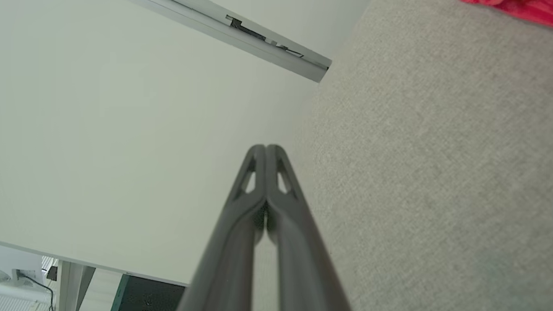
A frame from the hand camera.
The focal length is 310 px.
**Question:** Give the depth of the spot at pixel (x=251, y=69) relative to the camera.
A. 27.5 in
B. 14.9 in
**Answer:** A

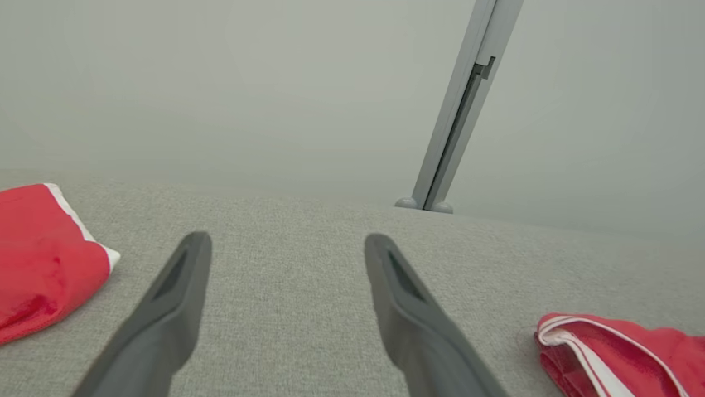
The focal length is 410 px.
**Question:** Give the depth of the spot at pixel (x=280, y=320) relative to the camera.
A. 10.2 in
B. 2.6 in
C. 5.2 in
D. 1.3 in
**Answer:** A

